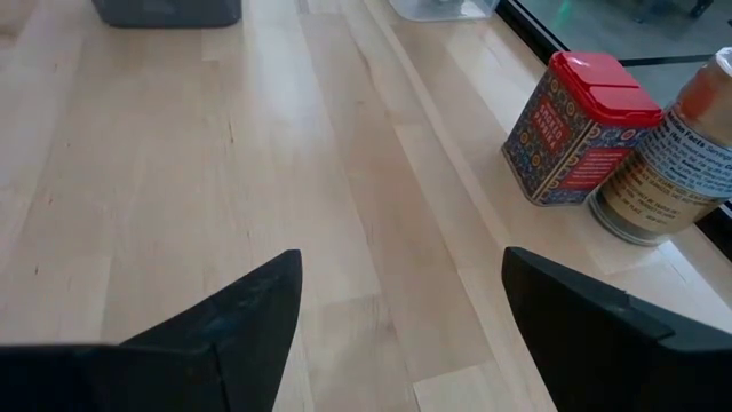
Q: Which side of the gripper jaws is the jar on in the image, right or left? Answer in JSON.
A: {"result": "right"}
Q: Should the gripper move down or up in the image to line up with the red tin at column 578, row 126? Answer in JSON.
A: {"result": "up"}
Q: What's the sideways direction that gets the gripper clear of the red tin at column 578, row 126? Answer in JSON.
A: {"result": "left"}
